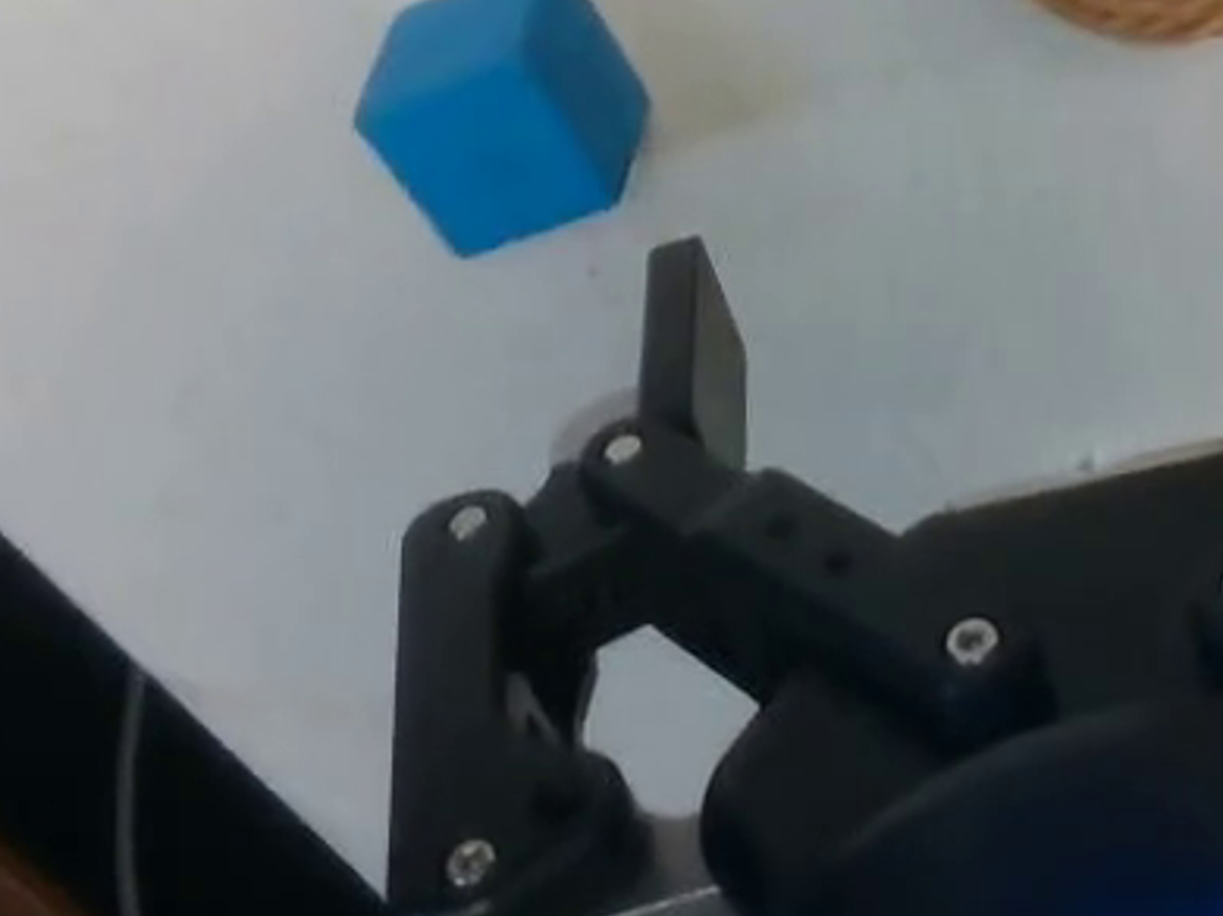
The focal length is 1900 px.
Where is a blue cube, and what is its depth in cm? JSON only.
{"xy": [503, 101], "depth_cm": 46.1}
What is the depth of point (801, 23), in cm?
49.6
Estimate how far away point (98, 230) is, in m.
0.571
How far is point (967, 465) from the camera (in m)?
0.607
